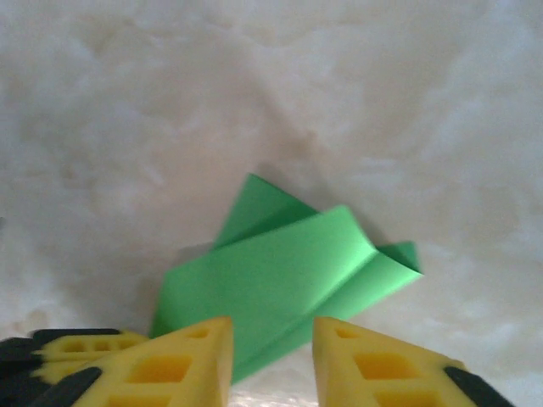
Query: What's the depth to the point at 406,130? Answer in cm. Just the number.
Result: 13.2
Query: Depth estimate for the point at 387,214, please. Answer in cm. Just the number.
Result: 13.5
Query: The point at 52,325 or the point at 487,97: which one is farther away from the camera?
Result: point at 52,325
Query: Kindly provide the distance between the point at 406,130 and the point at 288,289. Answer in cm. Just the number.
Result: 8.1
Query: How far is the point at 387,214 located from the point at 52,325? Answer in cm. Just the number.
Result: 21.9
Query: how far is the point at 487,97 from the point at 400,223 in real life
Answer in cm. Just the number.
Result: 5.6
